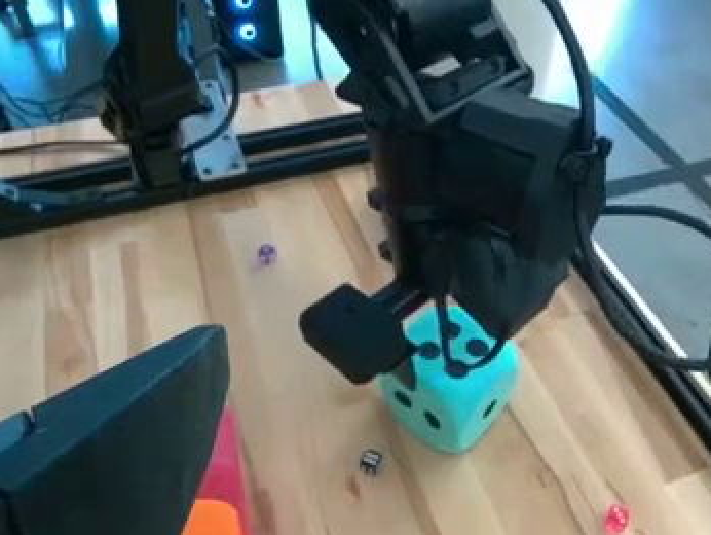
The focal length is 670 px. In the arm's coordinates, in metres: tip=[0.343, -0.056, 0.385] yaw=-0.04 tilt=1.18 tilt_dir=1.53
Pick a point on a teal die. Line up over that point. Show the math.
Teal die: pixel (446, 410)
Where the gripper would land: below the image
Offset right in the image ≈ 0.006 m
Offset up in the image ≈ 0.201 m
Image right, in the arm's axes = (cos(yaw), sin(yaw)) = (cos(-0.04), sin(-0.04)) = (0.999, -0.040)
Image up, in the arm's axes = (-sin(yaw), cos(yaw)) = (0.040, 0.999)
Move = offset right * image right + offset up * image up = 0.006 * (0.999, -0.040) + 0.201 * (0.040, 0.999) = (0.014, 0.201) m
New position = tip + move = (0.343, -0.056) + (0.014, 0.201) = (0.357, 0.145) m
Length of the move = sqrt(0.014^2 + 0.201^2) = 0.201 m
Lined up already (within 0.02 m)? 0.201 >= 0.02, so no
